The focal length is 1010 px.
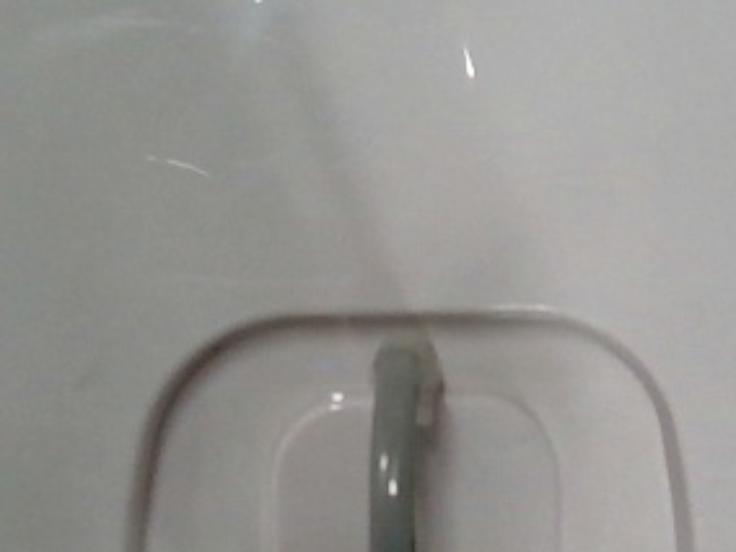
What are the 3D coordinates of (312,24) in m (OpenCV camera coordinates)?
(-0.008, -0.039, 0.165)

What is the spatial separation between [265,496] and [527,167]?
7.0 cm

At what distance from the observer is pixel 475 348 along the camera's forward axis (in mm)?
167

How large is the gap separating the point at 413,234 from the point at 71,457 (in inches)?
2.62

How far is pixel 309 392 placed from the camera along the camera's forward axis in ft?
0.552

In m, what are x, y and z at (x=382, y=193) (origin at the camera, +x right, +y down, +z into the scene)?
(0.003, -0.013, 0.165)

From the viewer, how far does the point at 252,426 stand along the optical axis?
16.9cm

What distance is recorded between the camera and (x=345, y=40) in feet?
0.541

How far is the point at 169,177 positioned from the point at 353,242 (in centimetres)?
3.1

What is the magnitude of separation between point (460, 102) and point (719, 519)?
0.082 m

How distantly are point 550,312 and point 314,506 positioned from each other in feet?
0.167

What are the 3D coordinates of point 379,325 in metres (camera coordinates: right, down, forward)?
(0.002, 0.008, 0.167)

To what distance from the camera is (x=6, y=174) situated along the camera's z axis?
0.168 metres

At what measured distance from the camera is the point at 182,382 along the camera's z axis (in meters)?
0.168

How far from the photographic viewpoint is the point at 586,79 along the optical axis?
16.5cm

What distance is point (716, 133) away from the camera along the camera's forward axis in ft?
0.536

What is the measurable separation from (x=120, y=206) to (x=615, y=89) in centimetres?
8.2

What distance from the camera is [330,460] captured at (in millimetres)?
167
